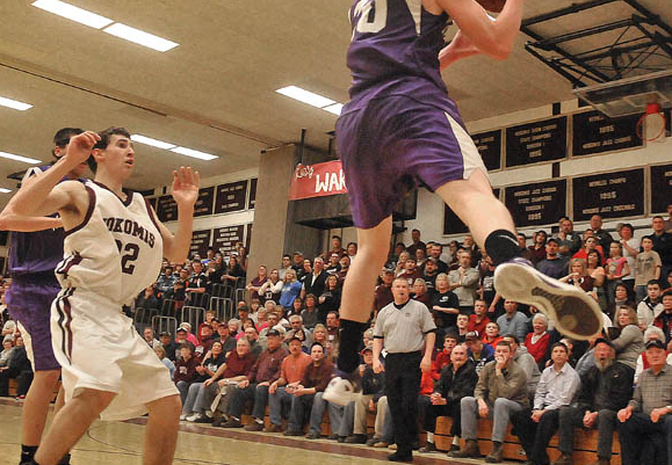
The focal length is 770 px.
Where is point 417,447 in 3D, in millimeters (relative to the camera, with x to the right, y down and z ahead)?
(855, 2268, 8278)

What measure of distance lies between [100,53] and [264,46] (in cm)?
279

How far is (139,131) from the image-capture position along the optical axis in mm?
16162

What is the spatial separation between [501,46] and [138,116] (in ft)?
44.0

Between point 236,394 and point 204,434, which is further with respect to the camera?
point 236,394

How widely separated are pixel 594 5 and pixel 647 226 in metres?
3.83

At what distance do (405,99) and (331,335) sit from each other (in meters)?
8.88

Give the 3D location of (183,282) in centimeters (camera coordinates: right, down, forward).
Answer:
(-333, 109, 1687)

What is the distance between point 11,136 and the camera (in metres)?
16.9

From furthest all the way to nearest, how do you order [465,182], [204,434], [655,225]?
[655,225]
[204,434]
[465,182]

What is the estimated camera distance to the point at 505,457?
836 cm

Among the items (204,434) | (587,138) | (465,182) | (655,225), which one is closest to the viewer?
(465,182)

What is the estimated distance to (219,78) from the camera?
1298cm

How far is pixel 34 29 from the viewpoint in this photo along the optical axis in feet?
37.7

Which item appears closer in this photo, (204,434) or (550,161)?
(204,434)

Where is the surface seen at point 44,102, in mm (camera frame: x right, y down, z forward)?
(-5624, -2509, 14693)

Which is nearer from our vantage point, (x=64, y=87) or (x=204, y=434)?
(x=204, y=434)

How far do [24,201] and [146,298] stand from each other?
14451 millimetres

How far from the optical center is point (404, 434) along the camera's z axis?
6766mm

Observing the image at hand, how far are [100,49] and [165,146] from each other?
5187 mm

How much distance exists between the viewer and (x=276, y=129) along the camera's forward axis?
15.5m

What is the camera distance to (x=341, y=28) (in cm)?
1087

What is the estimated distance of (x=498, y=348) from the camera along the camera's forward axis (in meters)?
8.07
